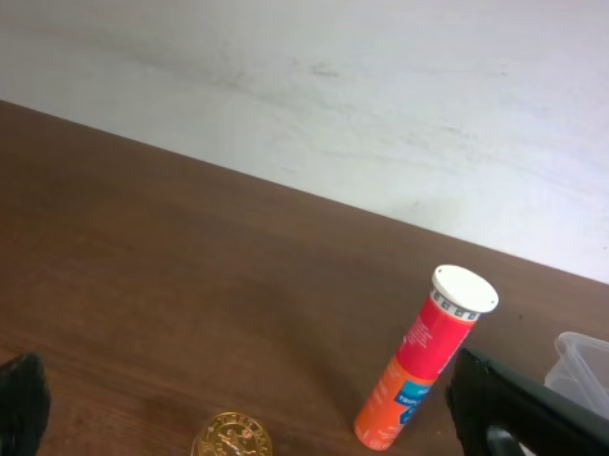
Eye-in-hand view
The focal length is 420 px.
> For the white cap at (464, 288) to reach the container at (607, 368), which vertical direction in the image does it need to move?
down
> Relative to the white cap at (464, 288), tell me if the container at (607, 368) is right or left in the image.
right
